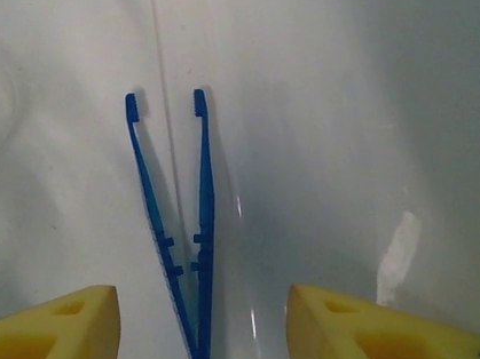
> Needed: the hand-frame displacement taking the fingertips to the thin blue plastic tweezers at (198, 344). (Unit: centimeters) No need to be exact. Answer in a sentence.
In gripper coordinates, the offset from the fingertips to the thin blue plastic tweezers at (198, 344) is 0 cm to the left, 6 cm down and 4 cm forward.
